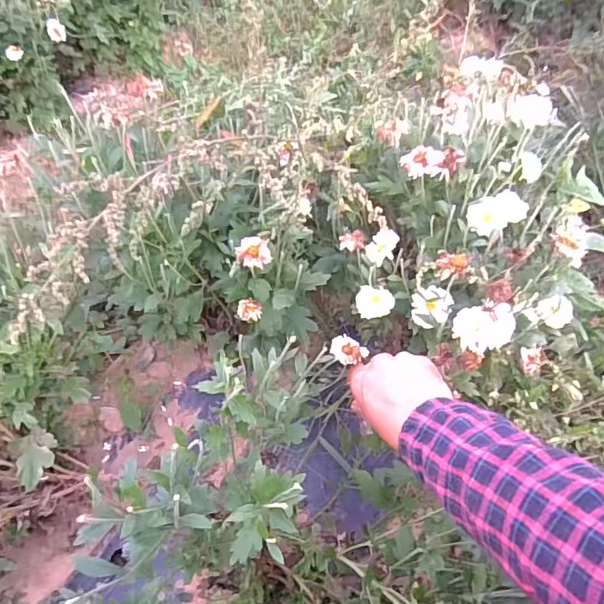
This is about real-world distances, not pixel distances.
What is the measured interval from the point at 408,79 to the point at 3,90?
0.960m

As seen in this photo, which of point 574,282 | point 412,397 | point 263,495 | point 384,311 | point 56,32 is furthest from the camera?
point 56,32

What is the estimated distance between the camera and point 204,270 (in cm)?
65.0

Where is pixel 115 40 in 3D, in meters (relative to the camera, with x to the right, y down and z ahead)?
(-0.441, -0.617, 1.289)

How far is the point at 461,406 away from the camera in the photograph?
1.212ft

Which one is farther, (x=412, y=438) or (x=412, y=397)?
(x=412, y=397)

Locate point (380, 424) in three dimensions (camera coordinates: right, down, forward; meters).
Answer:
(0.065, 0.101, 0.407)

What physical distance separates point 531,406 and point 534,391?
0.056 feet

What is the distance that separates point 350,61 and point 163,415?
117.6 centimetres

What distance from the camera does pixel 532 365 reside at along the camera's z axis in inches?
19.73

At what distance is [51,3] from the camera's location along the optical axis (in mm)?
1059

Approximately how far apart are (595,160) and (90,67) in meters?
1.227

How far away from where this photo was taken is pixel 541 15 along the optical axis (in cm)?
141.7

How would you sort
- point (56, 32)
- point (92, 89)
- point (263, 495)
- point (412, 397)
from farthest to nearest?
point (92, 89) → point (56, 32) → point (412, 397) → point (263, 495)

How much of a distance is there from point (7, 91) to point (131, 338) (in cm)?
60.0

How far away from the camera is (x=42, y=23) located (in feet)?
3.390

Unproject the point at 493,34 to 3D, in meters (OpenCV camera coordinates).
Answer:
(0.567, -0.785, 1.548)

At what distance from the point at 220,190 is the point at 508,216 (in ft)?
0.994

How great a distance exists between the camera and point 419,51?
143.5 centimetres

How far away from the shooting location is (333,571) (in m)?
0.473

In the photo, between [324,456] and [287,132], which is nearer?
[287,132]

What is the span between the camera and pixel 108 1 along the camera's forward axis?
1.224 meters
